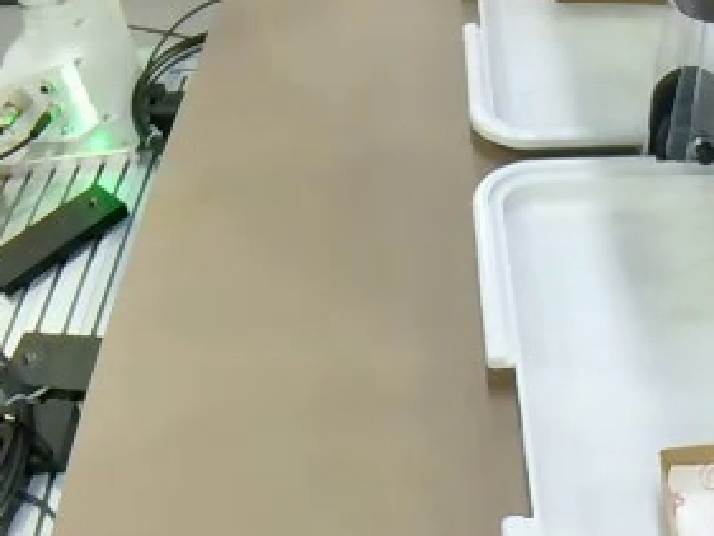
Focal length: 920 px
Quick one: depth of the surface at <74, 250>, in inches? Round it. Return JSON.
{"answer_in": 35}
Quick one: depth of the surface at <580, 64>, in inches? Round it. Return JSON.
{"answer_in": 29}
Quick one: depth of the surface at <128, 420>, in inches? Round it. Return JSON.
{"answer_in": 21}
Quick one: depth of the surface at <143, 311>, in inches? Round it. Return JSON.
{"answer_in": 23}
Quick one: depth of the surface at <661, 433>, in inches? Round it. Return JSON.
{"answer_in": 18}
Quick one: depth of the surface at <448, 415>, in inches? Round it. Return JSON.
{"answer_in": 19}
